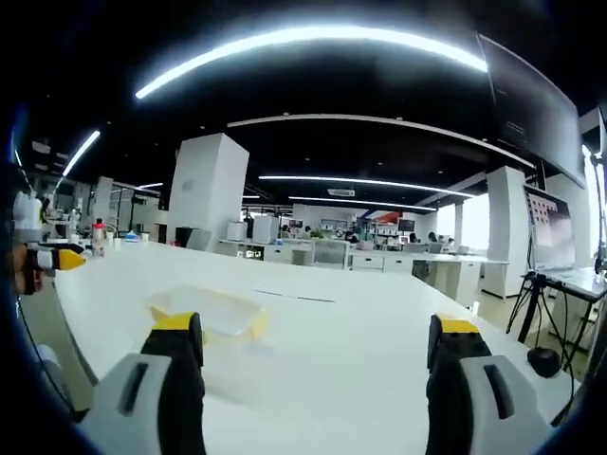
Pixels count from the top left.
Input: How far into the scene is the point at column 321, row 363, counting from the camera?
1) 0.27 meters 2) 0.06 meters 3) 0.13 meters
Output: 1)
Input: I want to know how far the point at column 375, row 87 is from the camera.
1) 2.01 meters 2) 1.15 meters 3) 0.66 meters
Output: 1)
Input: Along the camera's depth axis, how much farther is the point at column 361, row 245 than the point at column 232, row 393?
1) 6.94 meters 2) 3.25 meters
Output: 2)
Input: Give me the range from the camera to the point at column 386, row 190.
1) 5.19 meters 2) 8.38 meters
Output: 1)
